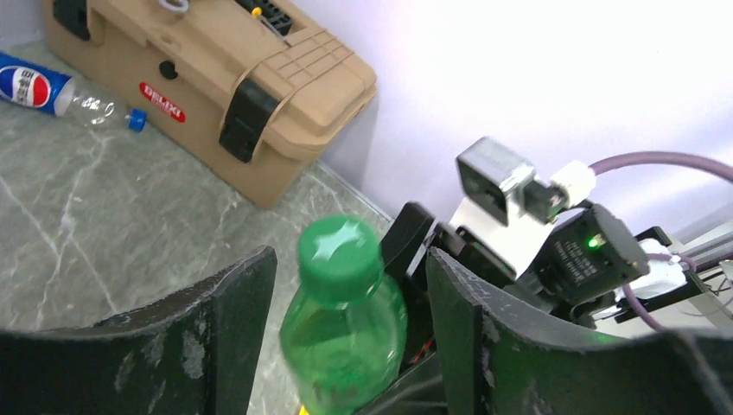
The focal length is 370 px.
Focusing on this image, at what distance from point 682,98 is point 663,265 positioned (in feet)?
0.820

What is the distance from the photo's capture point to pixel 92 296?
410mm

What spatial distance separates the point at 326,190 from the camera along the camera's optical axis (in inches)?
27.54

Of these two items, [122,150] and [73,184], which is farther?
[122,150]

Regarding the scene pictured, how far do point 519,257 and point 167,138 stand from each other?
554 millimetres

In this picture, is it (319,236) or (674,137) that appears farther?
(674,137)

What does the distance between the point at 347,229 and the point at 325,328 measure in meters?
0.040

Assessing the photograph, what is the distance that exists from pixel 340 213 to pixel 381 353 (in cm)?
54.4

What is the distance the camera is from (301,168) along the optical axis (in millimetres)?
514

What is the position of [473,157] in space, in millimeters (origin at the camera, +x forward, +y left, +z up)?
(217, -63, 30)

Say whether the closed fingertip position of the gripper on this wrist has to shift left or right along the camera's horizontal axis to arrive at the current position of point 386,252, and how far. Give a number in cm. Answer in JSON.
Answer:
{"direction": "right", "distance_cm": 2.0}

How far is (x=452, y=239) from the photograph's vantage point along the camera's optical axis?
24.6cm

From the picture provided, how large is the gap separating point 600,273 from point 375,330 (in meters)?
0.178

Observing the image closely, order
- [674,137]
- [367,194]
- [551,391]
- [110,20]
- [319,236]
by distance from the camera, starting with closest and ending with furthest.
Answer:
1. [551,391]
2. [319,236]
3. [110,20]
4. [674,137]
5. [367,194]

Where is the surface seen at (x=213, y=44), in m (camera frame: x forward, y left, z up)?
(0.441, 0.182, 0.197)

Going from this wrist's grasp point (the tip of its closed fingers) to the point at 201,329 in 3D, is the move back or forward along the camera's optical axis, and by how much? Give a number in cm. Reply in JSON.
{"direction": "back", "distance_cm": 6.6}

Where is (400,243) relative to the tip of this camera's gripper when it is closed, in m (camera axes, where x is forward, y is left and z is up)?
(0.098, -0.029, -0.005)

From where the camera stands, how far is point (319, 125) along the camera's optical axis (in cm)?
45.7

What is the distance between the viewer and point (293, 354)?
153 millimetres

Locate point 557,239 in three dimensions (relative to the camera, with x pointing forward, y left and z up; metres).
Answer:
(0.262, -0.136, -0.021)

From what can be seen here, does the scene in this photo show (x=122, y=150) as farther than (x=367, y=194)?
No

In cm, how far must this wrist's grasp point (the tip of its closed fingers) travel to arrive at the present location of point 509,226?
12.2

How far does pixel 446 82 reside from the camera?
60.5 centimetres

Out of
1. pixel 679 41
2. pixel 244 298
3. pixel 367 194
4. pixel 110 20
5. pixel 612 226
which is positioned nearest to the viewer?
pixel 244 298

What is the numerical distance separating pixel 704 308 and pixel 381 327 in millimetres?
762

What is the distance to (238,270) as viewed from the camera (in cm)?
11.1

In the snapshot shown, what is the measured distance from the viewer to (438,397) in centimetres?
20.4
